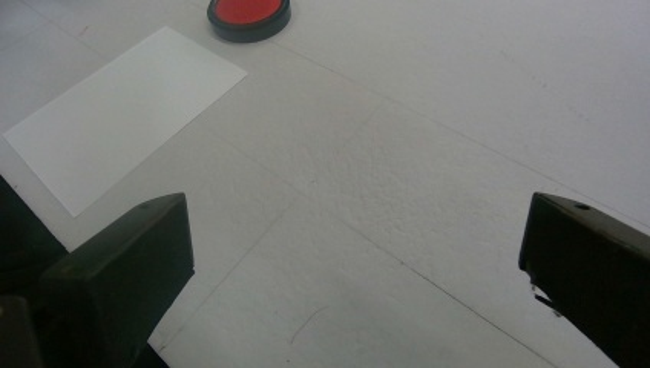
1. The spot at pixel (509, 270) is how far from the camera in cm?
Around 16.7 centimeters
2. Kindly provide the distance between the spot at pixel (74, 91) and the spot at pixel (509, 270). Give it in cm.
Around 32.0 centimeters
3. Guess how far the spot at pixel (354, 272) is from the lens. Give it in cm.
Around 17.2 centimeters
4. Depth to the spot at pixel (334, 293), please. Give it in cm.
Around 16.8 centimeters
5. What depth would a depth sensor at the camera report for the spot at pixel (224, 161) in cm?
Around 21.2 centimeters
